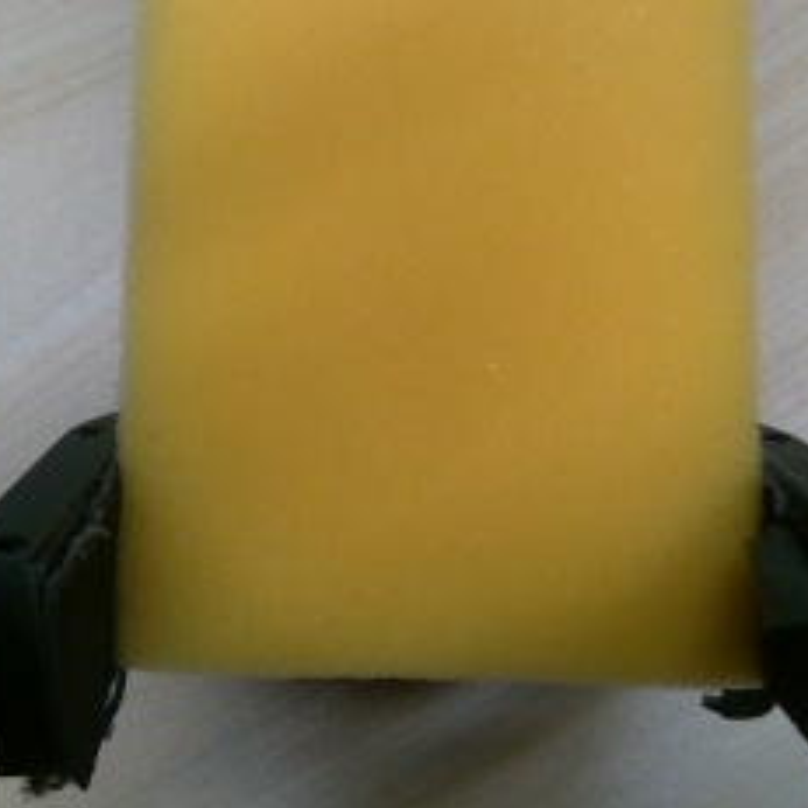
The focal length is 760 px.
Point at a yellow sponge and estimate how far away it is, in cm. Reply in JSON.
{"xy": [442, 449], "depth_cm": 7.9}
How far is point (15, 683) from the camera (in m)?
0.068
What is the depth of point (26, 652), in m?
0.067
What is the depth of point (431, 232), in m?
0.081
